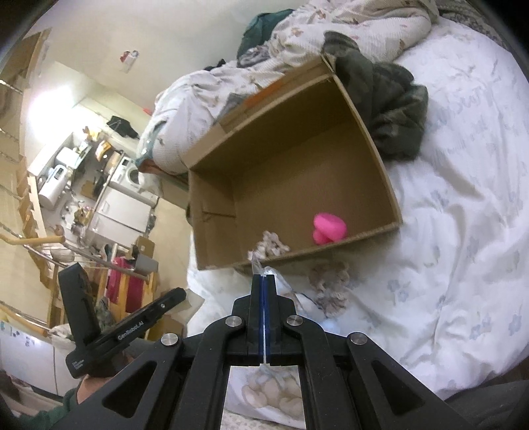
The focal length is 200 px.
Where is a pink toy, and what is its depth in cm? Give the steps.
Pixel: (328, 228)
Edges: (313, 229), (347, 229)
Apparent size = 347 − 313 = 34 px
Physical size ≈ 4.3 cm
Distance = focal length × physical size ÷ apparent size = 200 × 4.3 ÷ 34 = 25.3 cm
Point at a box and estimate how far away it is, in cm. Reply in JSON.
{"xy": [370, 147], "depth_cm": 16.0}
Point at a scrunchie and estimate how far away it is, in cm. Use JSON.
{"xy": [271, 246], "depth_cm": 32.1}
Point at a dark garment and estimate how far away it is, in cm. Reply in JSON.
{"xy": [393, 109], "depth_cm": 20.5}
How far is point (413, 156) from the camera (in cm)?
22.6
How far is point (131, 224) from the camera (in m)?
2.31
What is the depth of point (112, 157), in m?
2.33
